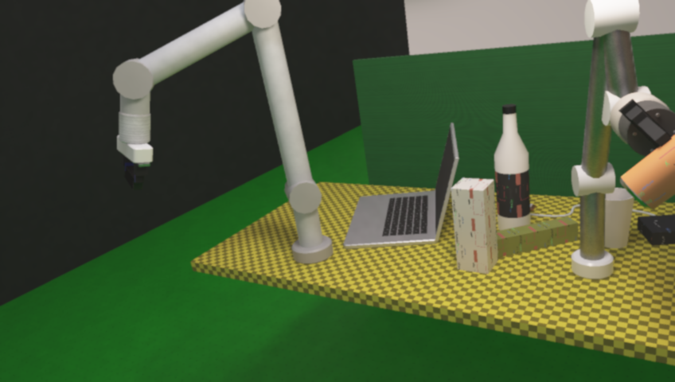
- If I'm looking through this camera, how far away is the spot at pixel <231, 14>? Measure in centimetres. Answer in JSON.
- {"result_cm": 111.7}
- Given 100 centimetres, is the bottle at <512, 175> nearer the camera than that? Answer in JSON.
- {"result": false}
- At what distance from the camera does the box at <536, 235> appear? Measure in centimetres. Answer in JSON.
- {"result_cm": 119.4}
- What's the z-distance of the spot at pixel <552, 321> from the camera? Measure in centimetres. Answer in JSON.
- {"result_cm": 94.9}
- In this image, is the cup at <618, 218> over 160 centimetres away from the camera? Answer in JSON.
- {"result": false}
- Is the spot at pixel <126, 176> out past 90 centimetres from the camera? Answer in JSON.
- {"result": true}
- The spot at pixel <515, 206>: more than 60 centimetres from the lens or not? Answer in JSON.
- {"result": true}
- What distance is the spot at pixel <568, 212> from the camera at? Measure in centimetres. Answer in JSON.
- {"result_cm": 136.4}
